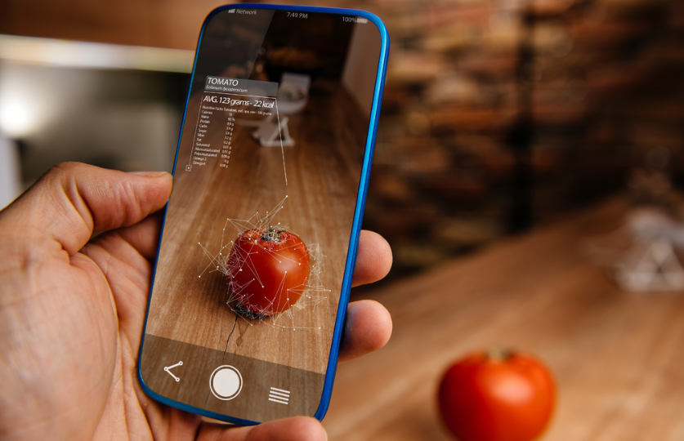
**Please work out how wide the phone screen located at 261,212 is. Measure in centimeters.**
6.3 cm.

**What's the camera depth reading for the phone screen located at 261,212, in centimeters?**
20.3 cm.

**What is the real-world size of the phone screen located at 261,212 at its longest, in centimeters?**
14.2 cm.

